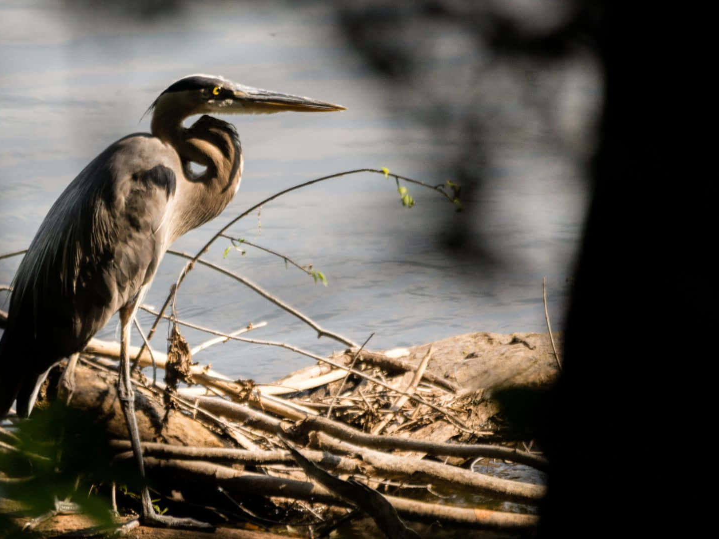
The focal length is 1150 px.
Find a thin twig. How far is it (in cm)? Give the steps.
Location: (336, 366)
Edges: (144, 308), (477, 431)
Apparent span = √((477 − 144)² + (431 − 308)²) = 355 px
Physical span ≈ 55.5 cm
Distance = focal length × physical span / apparent span = 1150 × 55.5 / 355 = 179.8 cm
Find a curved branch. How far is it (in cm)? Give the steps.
Location: (271, 299)
Edges: (170, 249), (357, 347)
Apparent span = √((357 − 170)² + (347 − 249)²) = 211 px
Physical span ≈ 33.4 cm
Distance = focal length × physical span / apparent span = 1150 × 33.4 / 211 = 182.0 cm
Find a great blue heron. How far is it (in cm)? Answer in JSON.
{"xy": [122, 236], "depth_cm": 176.9}
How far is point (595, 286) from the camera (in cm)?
88.5
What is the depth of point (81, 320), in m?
1.761
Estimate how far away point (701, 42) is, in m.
0.820
